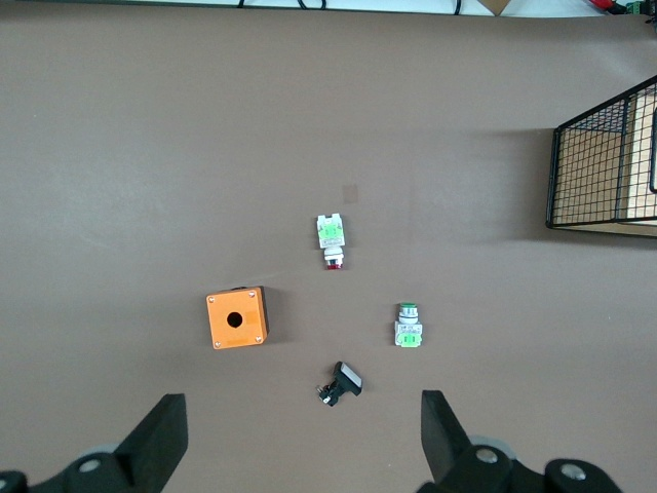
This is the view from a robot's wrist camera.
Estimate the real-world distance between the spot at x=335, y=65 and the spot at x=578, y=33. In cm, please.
38.4

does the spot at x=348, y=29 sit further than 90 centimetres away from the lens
no

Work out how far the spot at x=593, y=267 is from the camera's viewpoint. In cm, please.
62.4

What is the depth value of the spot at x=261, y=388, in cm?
62.1

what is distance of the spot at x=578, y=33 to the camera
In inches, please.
24.2

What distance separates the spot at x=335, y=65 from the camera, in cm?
61.2

